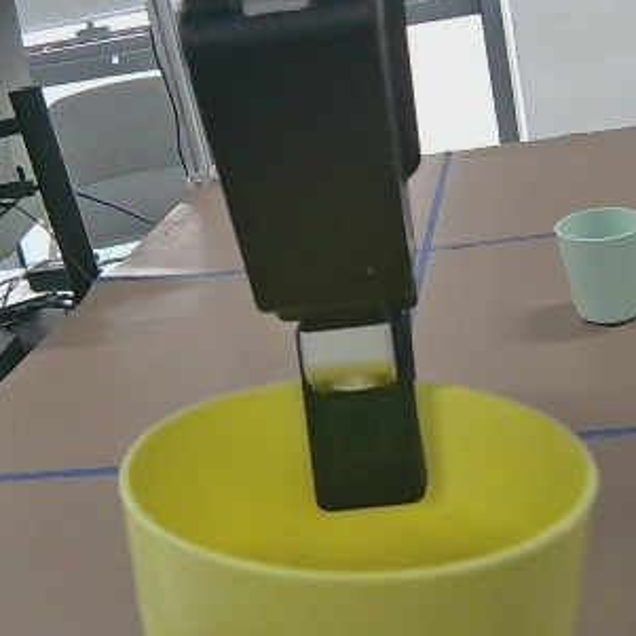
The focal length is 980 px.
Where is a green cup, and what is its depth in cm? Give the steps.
Position in the image: (605, 241)
Edge pixels: (602, 208), (602, 322)
Size in pixels = 322 - 208 = 114 px
Real size ≈ 10.3 cm
Distance from the camera = focal length * real size / size in pixels = 980 * 10.3 / 114 = 88.5 cm
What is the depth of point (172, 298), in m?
1.085
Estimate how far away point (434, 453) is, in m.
0.210
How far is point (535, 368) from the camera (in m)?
0.794
